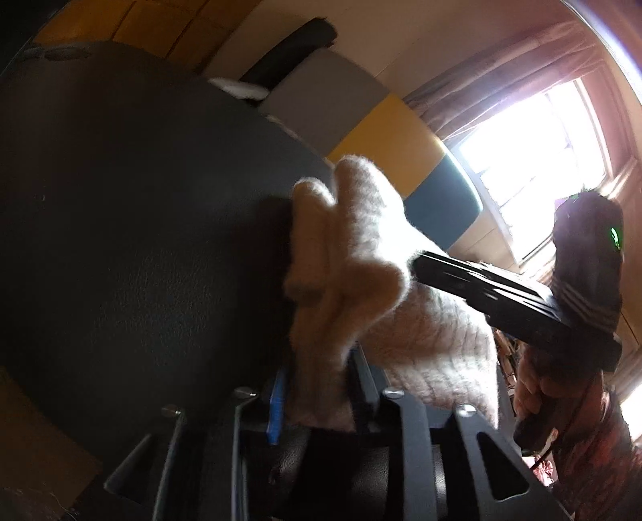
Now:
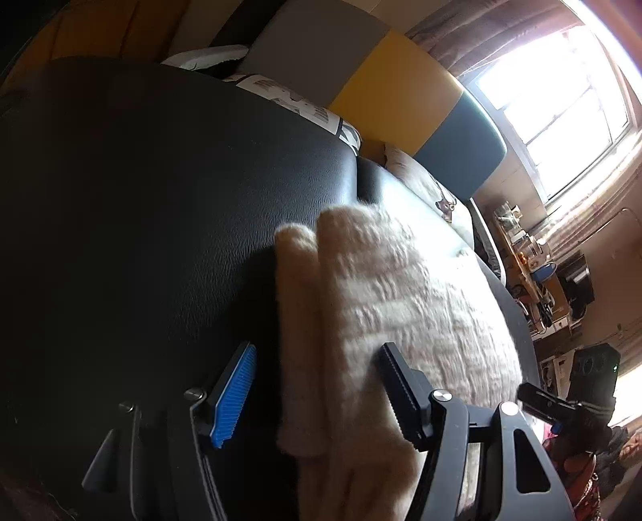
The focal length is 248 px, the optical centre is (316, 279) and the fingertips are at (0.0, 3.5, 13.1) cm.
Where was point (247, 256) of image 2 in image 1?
[261, 200]
